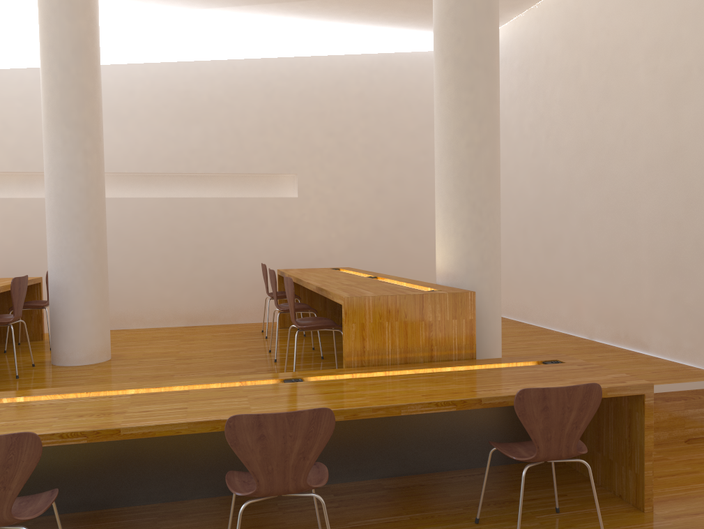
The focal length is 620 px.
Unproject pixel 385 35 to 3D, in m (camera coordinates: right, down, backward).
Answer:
(0.38, -2.63, -7.12)

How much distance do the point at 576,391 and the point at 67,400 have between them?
217 cm

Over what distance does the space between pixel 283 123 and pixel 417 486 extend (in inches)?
182

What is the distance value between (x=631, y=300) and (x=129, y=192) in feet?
16.6

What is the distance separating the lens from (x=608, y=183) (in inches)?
200

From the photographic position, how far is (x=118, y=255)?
6.48m

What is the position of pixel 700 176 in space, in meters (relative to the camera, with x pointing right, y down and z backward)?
(2.34, -0.59, -4.14)

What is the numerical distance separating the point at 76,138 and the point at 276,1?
8.16 ft

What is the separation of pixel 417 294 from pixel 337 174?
3.81 m

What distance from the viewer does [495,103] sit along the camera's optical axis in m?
3.95

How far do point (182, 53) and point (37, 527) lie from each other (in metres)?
5.18

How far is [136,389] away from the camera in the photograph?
291 cm

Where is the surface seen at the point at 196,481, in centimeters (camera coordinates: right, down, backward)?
(-78, 109, -311)

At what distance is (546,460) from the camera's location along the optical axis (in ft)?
8.24

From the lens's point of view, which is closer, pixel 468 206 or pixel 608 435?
pixel 608 435

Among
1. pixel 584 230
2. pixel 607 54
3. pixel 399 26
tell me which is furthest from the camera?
pixel 399 26

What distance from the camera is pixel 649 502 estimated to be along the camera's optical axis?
2868 millimetres

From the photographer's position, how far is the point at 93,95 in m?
4.68

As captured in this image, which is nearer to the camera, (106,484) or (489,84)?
(106,484)

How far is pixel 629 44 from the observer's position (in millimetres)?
4799

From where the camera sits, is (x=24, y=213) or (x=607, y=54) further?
(x=24, y=213)

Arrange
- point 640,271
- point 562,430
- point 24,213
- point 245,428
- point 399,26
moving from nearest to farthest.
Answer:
point 245,428 < point 562,430 < point 640,271 < point 24,213 < point 399,26

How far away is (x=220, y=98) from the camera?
21.8 ft
